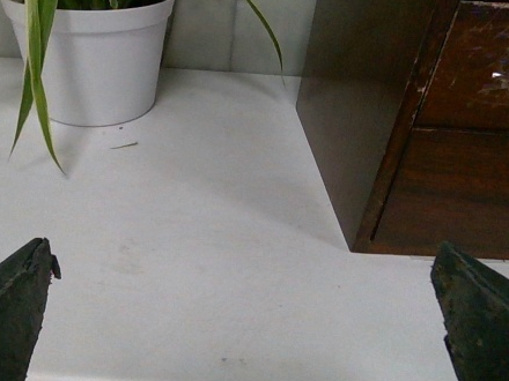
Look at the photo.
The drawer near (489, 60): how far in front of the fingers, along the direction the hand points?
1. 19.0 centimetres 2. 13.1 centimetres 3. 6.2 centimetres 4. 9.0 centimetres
1
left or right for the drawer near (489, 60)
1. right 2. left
1
